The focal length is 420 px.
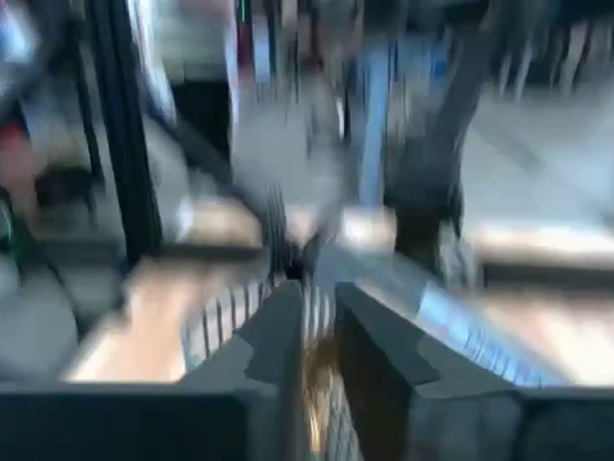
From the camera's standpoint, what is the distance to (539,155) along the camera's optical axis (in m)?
3.158

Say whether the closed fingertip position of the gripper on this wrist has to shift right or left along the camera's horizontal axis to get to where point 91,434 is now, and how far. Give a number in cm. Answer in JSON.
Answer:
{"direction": "left", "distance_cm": 2.2}

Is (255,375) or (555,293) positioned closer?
(255,375)

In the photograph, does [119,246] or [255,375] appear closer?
[255,375]

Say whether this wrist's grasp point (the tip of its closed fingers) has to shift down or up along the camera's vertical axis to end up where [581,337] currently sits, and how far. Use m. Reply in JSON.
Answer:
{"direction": "down", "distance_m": 0.095}

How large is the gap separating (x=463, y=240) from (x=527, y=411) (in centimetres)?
61.4

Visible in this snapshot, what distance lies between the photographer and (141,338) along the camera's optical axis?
421mm

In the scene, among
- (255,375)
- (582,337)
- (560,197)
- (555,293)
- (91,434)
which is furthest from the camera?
(560,197)

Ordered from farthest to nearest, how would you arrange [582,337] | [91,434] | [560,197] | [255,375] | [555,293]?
[560,197]
[555,293]
[582,337]
[255,375]
[91,434]

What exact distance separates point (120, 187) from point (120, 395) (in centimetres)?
51.1

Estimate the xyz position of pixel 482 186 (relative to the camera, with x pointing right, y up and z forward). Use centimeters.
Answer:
(108.0, 27.3, 264.0)

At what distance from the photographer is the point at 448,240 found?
0.551 metres

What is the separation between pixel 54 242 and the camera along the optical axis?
54.4 centimetres

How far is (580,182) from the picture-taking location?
107.36 inches

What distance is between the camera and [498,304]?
19.87 inches

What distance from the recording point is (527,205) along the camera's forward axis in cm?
241.1

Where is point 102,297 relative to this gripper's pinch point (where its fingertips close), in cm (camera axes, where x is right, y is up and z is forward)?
(-24.3, -6.1, 36.4)

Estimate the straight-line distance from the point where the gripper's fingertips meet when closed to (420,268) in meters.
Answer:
0.439

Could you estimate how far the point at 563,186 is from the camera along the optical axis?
2664mm

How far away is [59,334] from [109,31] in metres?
0.320

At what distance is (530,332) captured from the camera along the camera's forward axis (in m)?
0.462

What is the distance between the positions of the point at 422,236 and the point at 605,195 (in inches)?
102.65

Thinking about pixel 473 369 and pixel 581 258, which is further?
pixel 581 258

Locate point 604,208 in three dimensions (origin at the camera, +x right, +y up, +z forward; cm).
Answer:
(164.9, 12.5, 241.1)

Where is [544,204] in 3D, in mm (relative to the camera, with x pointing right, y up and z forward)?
(1334, 149, 2431)

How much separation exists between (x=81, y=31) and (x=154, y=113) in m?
0.105

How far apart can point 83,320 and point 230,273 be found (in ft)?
0.583
